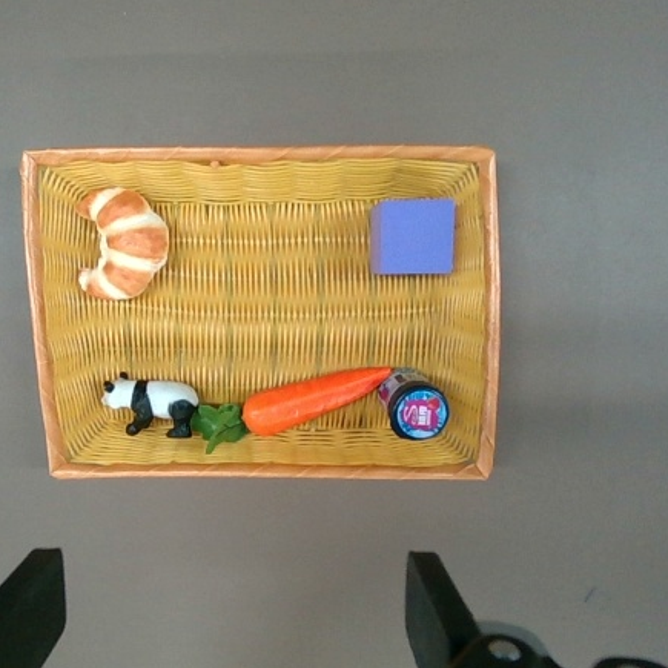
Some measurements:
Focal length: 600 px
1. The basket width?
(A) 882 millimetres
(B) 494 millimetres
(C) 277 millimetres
C
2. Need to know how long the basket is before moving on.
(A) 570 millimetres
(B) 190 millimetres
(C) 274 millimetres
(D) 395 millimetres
D
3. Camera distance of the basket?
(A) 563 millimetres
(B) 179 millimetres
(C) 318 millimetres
A
